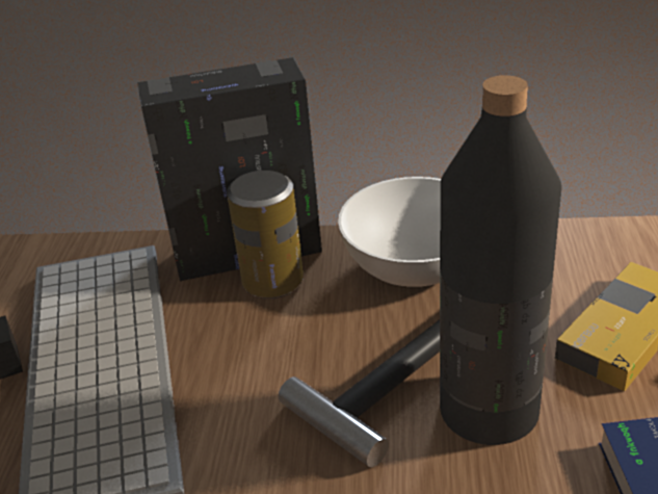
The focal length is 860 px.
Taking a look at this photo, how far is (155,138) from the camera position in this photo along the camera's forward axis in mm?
848

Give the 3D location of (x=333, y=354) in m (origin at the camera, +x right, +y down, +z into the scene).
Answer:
(0.004, 0.103, 0.836)

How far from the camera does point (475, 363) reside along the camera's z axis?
0.680 meters

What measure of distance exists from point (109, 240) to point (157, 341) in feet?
0.724

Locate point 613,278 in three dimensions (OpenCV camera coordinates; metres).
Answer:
(0.299, 0.033, 0.898)

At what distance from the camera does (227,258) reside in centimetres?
94.7

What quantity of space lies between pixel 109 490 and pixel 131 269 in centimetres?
30.4

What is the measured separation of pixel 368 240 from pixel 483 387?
11.91 inches

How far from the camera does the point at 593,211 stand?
7.541 feet

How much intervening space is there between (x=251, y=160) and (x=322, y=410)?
0.280m

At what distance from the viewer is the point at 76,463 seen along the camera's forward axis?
731 mm

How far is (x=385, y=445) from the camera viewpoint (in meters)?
0.719

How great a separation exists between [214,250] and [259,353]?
14.6 centimetres

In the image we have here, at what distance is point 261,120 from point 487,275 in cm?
33.4

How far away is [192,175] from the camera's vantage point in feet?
2.888

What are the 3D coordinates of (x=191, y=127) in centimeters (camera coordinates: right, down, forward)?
(-13.4, -11.7, 85.1)

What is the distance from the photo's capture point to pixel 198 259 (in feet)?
3.078

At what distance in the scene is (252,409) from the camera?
785 millimetres
